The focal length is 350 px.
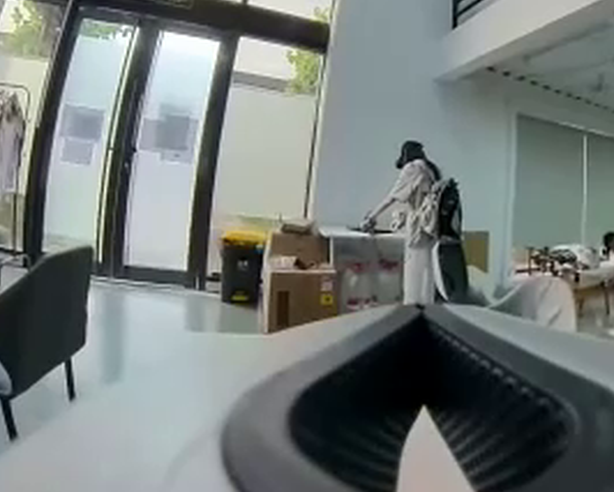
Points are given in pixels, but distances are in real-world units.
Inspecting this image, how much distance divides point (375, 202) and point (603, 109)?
3624 millimetres

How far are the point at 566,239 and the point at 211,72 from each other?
4.435m

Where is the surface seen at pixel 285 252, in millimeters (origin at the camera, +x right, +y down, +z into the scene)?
(-162, 52, 2733)

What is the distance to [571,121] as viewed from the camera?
3.332 meters

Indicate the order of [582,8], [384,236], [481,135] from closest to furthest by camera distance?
[582,8] < [384,236] < [481,135]

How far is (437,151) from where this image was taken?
10.300ft

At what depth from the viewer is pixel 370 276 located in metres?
2.686

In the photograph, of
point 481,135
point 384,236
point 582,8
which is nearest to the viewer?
point 582,8

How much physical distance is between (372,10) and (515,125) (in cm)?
205.0

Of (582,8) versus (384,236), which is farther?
(384,236)

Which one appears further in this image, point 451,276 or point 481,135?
point 481,135

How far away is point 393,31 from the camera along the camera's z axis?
112.53 inches

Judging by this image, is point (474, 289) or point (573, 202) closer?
point (474, 289)

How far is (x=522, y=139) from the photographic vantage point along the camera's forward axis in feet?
10.851

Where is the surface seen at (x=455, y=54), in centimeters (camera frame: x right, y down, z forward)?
(128.7, -169.8, 261.0)

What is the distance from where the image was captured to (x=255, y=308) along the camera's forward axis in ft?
9.726

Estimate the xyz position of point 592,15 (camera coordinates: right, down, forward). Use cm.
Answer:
(170.0, -134.8, 133.2)

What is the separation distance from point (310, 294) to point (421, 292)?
735 millimetres

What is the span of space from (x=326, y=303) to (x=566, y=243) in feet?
10.668

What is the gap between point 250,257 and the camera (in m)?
2.959

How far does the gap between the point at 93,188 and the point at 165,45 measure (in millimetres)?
1383

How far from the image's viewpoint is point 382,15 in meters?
2.816

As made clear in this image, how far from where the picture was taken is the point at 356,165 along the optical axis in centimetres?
305.8
